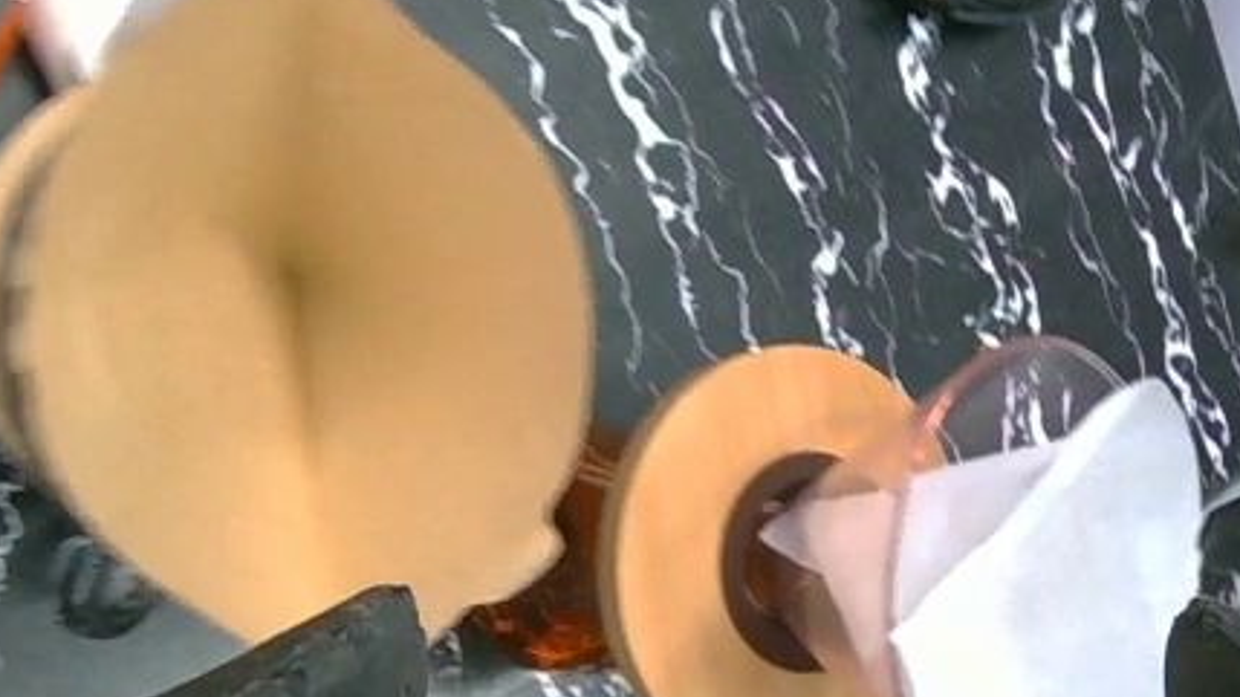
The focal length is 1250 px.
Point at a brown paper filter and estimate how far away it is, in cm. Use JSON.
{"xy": [299, 342], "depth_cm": 27.8}
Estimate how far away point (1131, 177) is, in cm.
66.9
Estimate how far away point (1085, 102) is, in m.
0.649
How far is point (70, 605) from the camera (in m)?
0.358
